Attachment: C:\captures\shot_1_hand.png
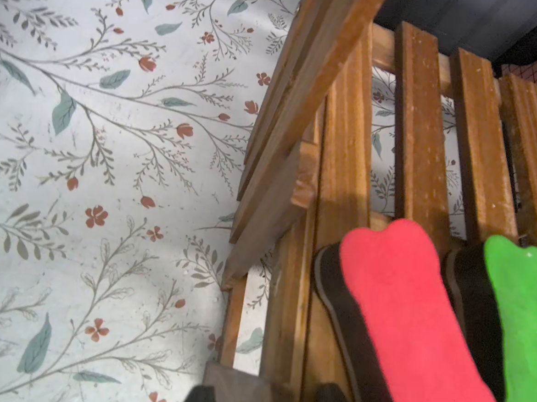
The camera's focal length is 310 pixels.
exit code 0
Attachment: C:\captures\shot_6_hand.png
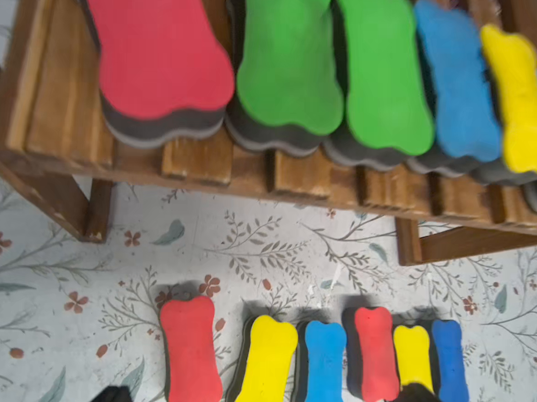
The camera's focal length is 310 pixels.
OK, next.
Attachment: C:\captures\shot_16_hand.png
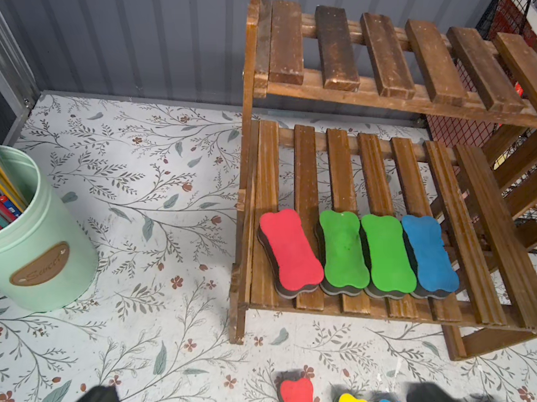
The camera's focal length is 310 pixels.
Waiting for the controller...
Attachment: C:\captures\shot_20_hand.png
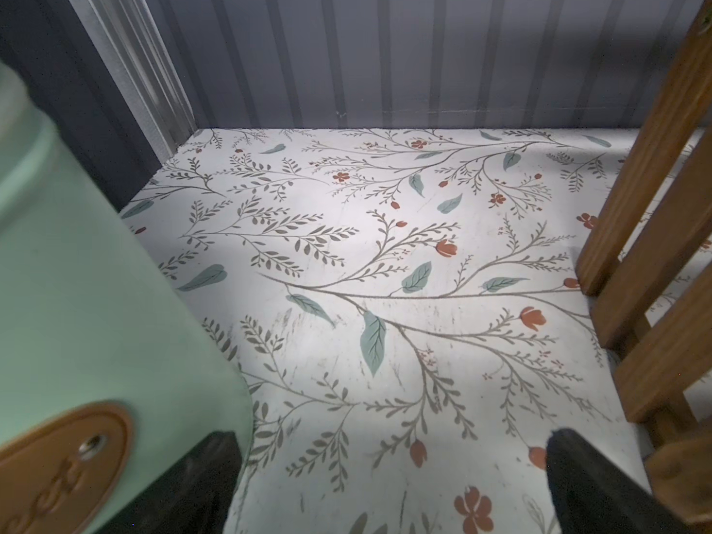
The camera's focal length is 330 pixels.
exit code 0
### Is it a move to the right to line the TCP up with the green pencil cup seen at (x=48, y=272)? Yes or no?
no

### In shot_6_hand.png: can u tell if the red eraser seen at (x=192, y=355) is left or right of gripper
left

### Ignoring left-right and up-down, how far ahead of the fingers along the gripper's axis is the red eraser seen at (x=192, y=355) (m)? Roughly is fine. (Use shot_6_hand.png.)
about 0.09m

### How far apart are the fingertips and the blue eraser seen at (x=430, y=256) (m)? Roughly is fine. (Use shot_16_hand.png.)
about 0.23m

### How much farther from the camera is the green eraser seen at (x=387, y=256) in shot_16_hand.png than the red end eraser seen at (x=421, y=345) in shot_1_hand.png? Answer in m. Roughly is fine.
0.17m

